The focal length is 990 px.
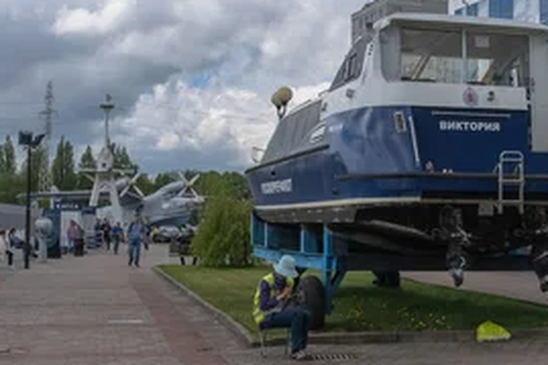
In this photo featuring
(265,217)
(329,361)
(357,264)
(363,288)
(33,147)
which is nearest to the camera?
(329,361)

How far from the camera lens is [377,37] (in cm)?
1185

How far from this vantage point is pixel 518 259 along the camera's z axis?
42.6 feet

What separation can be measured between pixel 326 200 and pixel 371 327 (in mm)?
1823

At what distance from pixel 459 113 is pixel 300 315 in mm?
3019

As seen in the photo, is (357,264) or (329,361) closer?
(329,361)

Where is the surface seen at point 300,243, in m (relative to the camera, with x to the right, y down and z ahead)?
(0.43, 0.96, 15.71)

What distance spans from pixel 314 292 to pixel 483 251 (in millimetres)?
2227

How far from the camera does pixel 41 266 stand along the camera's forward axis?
36275 mm

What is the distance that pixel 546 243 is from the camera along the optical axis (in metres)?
12.2

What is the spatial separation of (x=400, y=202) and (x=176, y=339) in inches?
153

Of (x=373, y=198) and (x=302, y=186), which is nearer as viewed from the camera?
(x=373, y=198)

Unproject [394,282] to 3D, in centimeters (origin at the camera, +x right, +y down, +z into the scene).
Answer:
(245, 204, 2012)

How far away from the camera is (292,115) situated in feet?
52.9

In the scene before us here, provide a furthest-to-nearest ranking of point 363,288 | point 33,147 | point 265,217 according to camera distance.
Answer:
point 33,147
point 363,288
point 265,217

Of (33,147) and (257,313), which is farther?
(33,147)

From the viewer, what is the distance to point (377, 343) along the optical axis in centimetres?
1204

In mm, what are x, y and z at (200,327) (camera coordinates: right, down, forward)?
(-1067, 2143, 14963)

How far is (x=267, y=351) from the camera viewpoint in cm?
1153

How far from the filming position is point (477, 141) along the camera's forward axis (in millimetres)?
11442

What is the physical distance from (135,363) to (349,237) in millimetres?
3192

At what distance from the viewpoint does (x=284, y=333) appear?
1259 centimetres

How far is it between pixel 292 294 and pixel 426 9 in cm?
1199
